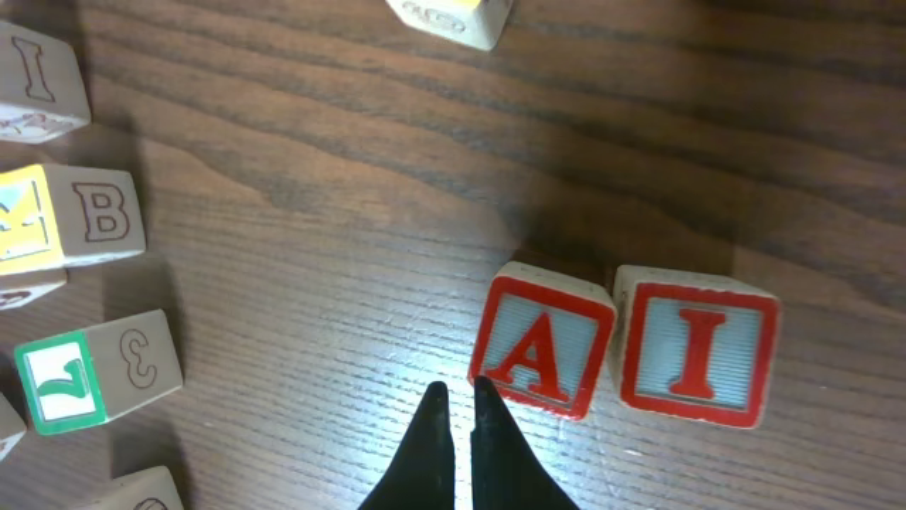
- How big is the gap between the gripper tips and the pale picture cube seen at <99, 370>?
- Around 0.117 meters, I'd say.
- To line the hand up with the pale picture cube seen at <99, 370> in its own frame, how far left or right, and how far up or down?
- It's 0.108 meters to the left and 0.020 meters down.
